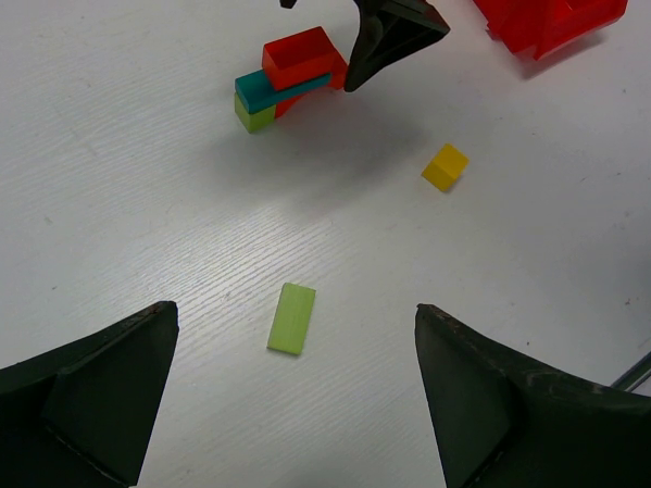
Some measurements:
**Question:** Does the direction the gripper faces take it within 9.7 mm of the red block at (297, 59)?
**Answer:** no

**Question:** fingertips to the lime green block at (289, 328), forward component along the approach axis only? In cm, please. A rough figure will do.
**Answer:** around 8 cm

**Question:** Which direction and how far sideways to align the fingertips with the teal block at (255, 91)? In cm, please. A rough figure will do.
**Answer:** 4 cm left

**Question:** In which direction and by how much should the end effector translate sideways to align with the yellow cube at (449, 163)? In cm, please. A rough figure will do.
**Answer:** 12 cm right

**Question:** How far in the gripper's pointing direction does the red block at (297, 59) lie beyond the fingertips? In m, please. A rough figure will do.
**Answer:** around 0.24 m

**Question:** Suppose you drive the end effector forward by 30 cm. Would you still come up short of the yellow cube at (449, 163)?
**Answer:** no

